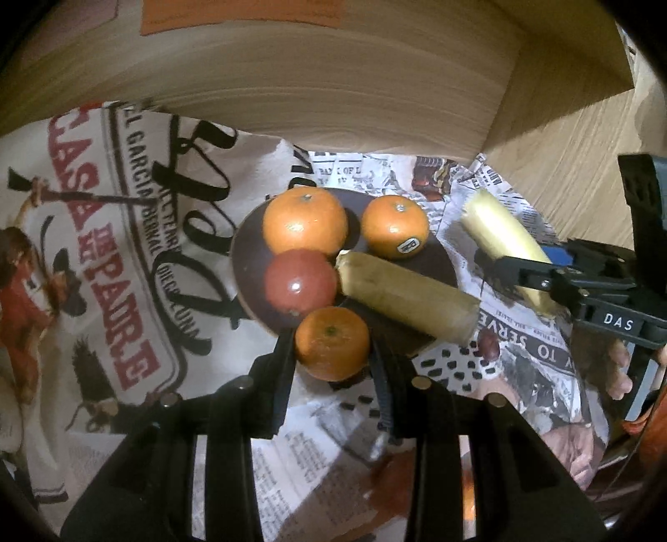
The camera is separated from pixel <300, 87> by 0.230 m.
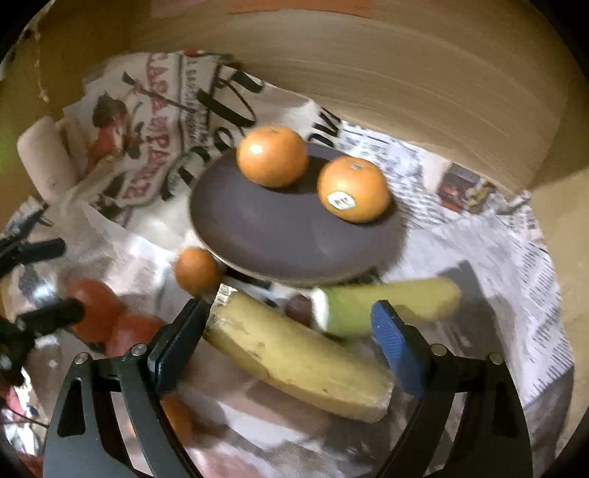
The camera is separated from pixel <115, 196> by 0.218 m.
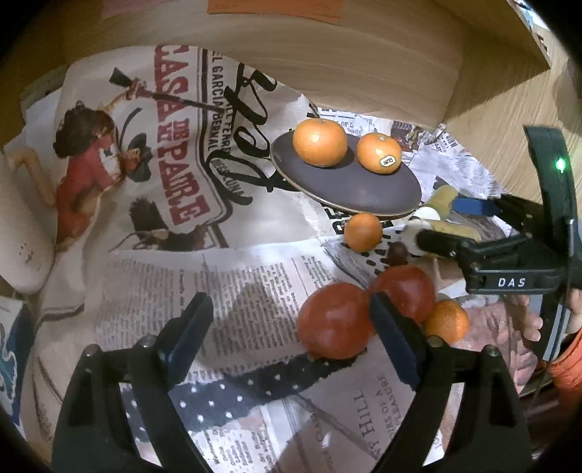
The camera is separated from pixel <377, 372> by 0.120 m.
